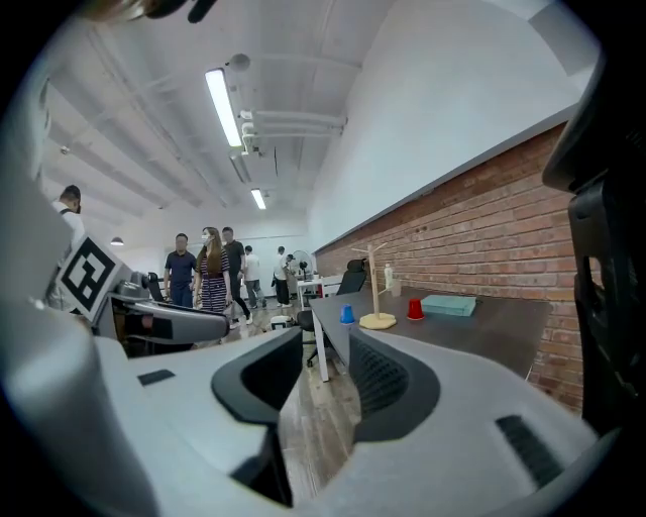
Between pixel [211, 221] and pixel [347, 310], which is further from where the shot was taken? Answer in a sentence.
My answer is pixel [211, 221].
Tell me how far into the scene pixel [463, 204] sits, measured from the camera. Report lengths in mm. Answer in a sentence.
It's 661 mm away.
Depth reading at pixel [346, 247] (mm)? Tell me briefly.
Roughly 2496 mm from the viewpoint.
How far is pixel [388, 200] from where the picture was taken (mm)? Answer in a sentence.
I'd estimate 1151 mm.
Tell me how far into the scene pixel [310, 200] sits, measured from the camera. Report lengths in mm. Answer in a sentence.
Pixel [310, 200] sits about 4671 mm away.
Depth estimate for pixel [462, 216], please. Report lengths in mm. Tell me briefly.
681 mm from the camera.
